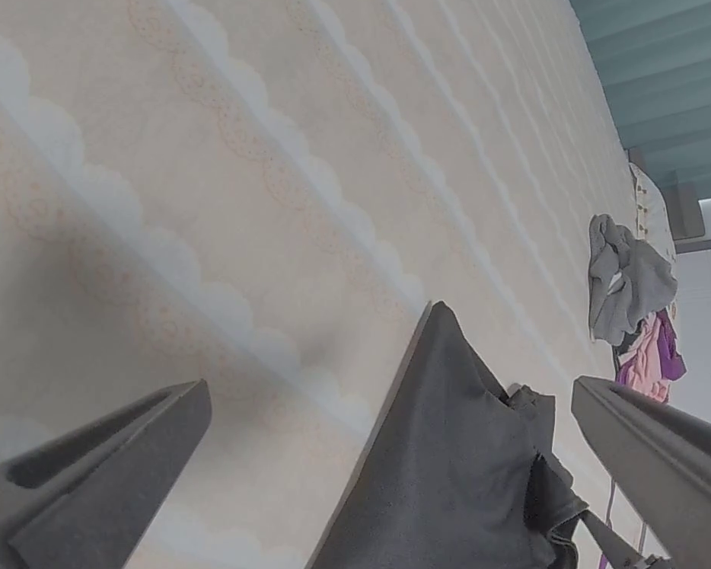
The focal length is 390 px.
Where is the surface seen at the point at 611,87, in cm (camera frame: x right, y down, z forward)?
(104.4, -76.4, 127.0)

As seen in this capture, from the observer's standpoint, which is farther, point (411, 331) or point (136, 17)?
point (411, 331)

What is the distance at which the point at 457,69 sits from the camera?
0.288 m

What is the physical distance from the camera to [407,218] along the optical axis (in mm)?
233

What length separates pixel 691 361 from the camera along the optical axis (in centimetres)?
109.3

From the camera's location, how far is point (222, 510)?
144 mm

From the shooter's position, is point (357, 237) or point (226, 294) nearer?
point (226, 294)

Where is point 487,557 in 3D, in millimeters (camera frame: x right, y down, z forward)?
(89, 203, 257)

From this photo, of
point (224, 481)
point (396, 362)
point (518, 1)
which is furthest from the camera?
point (518, 1)

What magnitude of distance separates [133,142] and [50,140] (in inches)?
1.13

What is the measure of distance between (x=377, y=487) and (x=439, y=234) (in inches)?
6.11

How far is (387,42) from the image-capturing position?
0.224 meters

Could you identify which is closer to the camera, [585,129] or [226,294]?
[226,294]

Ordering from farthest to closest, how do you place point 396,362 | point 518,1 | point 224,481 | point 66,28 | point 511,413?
point 518,1, point 511,413, point 396,362, point 224,481, point 66,28

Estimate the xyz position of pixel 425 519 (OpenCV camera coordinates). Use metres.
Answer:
(0.037, 0.136, 0.215)

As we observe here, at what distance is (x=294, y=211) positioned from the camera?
17.4 cm

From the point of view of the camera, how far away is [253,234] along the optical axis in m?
0.160

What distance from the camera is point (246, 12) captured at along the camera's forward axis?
0.497 feet

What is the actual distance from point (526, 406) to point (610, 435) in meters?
0.269

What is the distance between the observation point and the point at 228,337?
152 millimetres

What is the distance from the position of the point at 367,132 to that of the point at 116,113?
0.430 feet

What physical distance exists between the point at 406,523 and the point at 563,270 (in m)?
0.368

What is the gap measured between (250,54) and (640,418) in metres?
0.189
